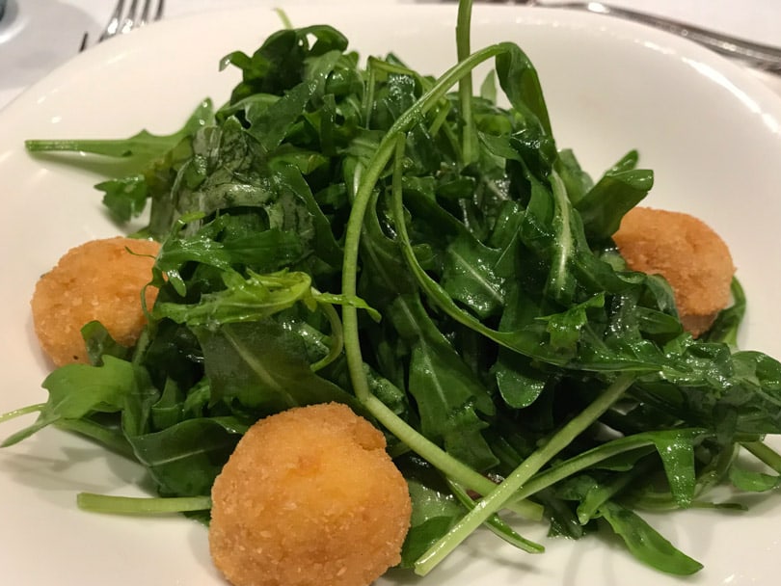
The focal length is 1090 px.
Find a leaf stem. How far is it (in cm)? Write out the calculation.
Location: (520, 477)
Opposite edges: (416, 572), (632, 373)
Apparent size = √((632 - 416)² + (572 - 373)²) = 294 px
Real size ≈ 5.7 cm
Distance from the camera = focal length · real size / apparent size = 1090 · 5.7 / 294 = 21.1 cm
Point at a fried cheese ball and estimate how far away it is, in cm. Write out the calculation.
Location: (309, 507)
Opposite edges: (230, 582), (383, 436)
Apparent size = √((383 - 230)² + (582 - 436)²) = 211 px
Real size ≈ 3.8 cm
Distance from the camera = focal length · real size / apparent size = 1090 · 3.8 / 211 = 19.6 cm
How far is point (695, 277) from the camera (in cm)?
24.7
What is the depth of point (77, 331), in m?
0.223
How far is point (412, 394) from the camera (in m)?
0.222
